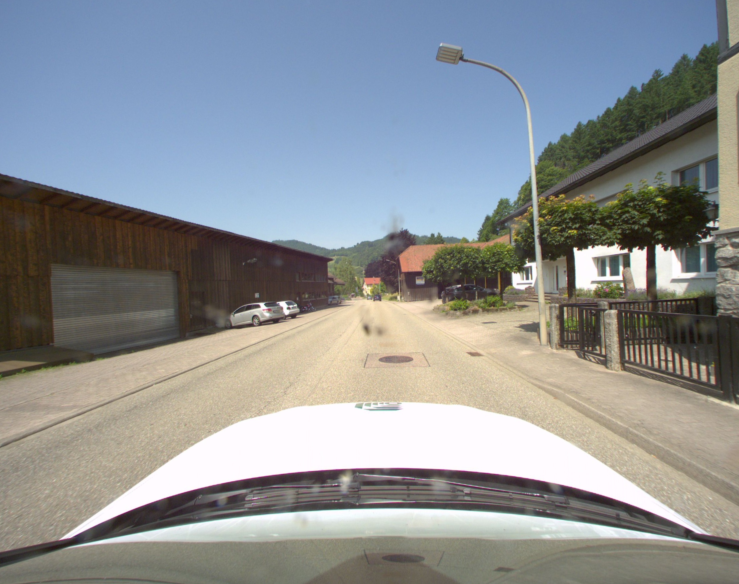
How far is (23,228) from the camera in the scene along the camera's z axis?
11.7 m

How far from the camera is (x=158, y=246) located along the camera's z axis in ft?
56.7

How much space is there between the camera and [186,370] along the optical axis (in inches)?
265

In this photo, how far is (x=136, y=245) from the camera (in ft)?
52.6

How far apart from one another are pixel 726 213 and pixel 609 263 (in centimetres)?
1187

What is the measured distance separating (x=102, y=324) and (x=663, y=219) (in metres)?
21.8

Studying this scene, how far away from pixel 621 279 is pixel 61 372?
71.1ft

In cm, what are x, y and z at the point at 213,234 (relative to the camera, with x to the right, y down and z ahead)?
(-1117, -404, 2085)

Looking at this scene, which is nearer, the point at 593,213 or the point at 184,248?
the point at 593,213

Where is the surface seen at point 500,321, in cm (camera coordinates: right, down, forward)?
(553, 125, 1202)

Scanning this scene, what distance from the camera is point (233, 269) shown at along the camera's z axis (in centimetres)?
2358

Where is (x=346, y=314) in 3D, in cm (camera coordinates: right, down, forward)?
(-189, 185, 2438)

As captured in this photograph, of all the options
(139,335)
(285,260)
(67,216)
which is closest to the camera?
(67,216)

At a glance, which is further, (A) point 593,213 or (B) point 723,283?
(A) point 593,213

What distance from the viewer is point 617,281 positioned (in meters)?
13.6

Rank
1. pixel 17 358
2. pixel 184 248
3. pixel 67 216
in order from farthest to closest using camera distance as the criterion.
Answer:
pixel 184 248, pixel 67 216, pixel 17 358

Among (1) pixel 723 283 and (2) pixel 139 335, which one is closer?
(1) pixel 723 283

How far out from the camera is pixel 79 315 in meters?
13.7

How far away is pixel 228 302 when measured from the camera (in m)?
22.9

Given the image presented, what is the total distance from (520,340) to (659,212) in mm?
4241

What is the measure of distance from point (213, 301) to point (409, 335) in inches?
664

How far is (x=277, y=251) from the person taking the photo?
30.1 metres

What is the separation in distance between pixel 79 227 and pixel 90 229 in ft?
1.46
